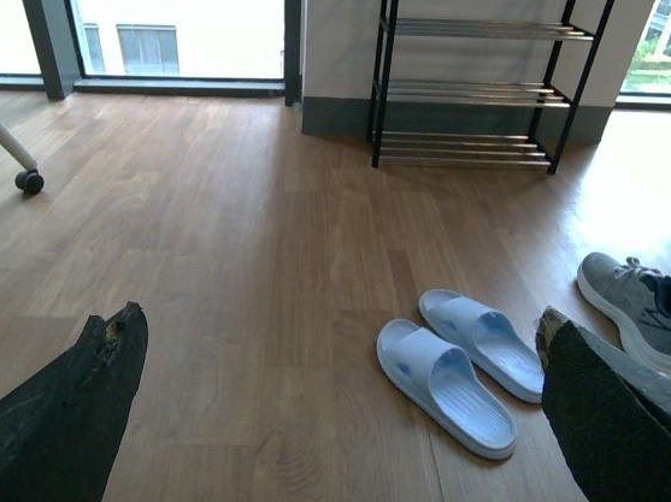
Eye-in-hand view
What's the biggest dimension of the pale blue slide at (x=433, y=370)? No need to be exact.
23 cm
So how far away from us is the castor wheel in this picture? No need to be exact.
117 cm
Let me know the depth of the pale blue slide at (x=433, y=370). No need to be exact.
67 cm
